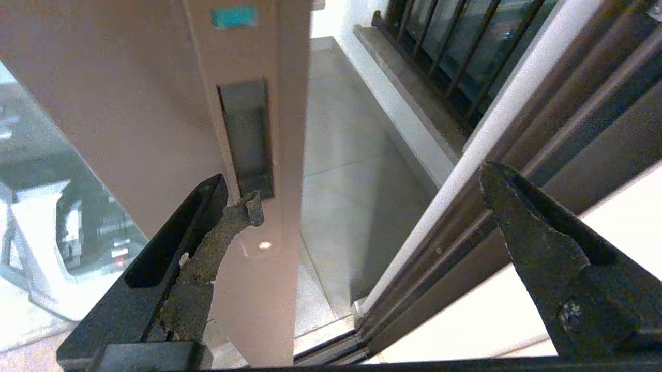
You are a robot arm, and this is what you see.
(1) What is the direct line distance between the spot at [337, 305] and the low grey stone kerb at pixel [408, 83] (cm)?
Solution: Approx. 74.3 cm.
(2) What is the direct line distance between the spot at [386, 166] and the spot at [320, 174] (cm)?
Solution: Approx. 24.7 cm.
(3) What is the direct line distance between the spot at [614, 48] and the spot at [311, 254] (cm)?
Solution: Approx. 90.5 cm.
(4) What is the direct line distance between the spot at [349, 183] and the spot at [419, 56] (cm)?
Solution: Approx. 49.3 cm.
